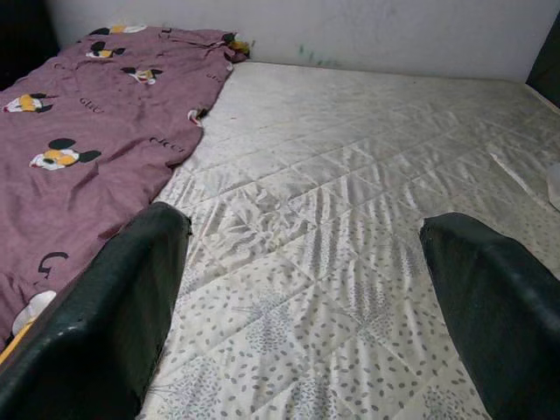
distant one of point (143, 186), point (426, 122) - Point (426, 122)
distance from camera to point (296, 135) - 94.9 cm
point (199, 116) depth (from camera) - 99.4 cm
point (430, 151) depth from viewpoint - 92.3 cm
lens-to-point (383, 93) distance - 121.5 cm
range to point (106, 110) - 95.5 cm
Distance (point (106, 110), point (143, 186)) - 38.4 cm
